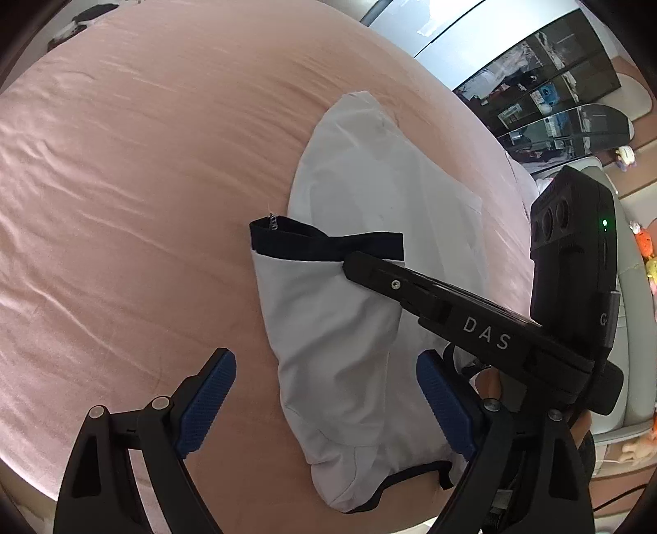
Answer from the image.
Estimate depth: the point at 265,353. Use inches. approx. 6.6 in
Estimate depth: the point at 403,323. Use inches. approx. 9.0 in
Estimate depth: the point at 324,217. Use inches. approx. 8.6 in
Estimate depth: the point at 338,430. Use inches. approx. 6.5 in
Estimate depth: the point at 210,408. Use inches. approx. 3.2 in
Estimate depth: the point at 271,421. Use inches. approx. 6.1 in
